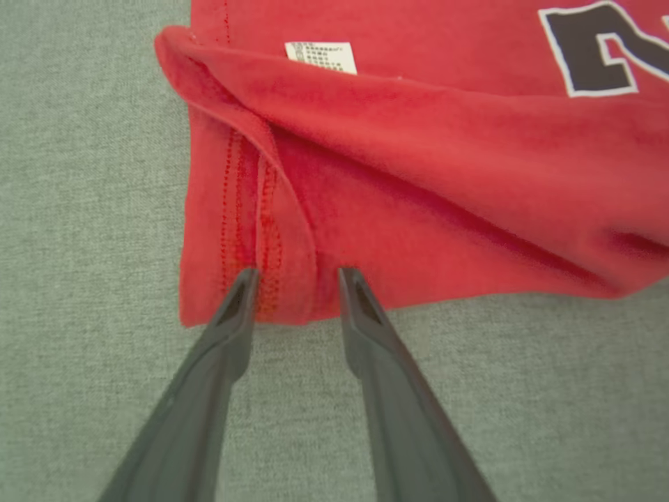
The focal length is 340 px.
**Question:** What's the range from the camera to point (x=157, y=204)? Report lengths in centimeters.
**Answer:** ~11.3 cm

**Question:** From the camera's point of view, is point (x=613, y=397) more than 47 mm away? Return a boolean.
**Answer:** True

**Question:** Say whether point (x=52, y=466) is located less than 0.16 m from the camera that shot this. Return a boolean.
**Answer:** True

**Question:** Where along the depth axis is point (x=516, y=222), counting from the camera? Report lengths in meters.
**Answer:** ~0.112 m

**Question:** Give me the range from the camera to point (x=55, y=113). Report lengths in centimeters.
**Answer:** ~12.0 cm

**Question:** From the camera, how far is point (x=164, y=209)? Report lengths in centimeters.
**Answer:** ~11.3 cm

